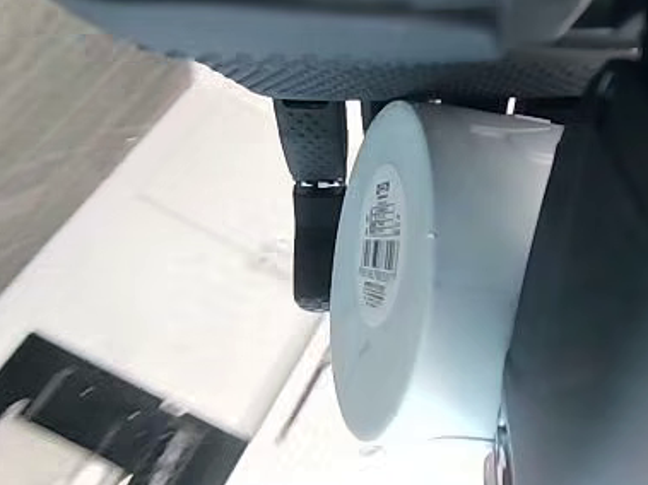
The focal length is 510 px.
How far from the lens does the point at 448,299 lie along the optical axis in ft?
0.22

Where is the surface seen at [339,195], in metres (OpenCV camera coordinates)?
(0.004, -0.013, 0.140)

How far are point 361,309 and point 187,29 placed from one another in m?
0.06

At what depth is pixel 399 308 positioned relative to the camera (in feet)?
0.26

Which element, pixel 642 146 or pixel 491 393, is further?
pixel 491 393

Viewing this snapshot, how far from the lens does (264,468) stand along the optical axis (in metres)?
1.26

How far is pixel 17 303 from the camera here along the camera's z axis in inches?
55.45

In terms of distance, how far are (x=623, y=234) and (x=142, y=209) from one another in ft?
5.06

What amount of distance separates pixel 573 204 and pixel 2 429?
1180mm

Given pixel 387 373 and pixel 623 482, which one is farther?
pixel 387 373

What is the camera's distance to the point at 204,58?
7.3 cm

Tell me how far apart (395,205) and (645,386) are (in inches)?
1.86

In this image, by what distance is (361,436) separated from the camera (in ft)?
0.29

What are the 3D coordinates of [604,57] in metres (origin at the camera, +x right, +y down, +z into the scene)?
(0.040, -0.027, 0.068)

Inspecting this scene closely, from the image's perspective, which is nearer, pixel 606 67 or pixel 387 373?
pixel 606 67

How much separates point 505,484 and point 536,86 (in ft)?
0.21

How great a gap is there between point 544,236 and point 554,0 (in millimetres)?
25

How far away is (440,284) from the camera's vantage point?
0.07m

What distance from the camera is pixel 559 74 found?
0.252 feet

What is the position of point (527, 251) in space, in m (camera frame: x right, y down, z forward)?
(0.027, 0.001, 0.065)

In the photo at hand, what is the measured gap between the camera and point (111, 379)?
51.92 inches
